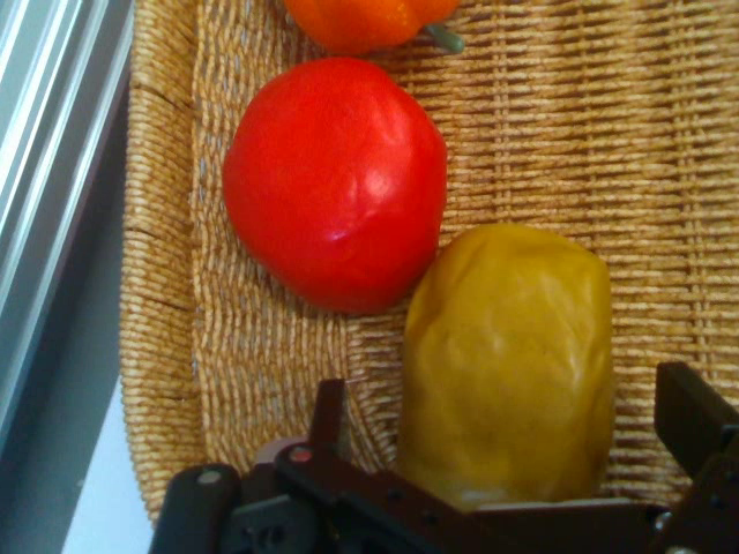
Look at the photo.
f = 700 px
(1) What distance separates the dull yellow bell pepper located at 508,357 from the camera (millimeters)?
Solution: 183
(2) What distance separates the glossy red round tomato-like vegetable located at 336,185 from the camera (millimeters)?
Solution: 198
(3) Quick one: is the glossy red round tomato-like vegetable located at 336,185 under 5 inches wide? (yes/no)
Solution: yes
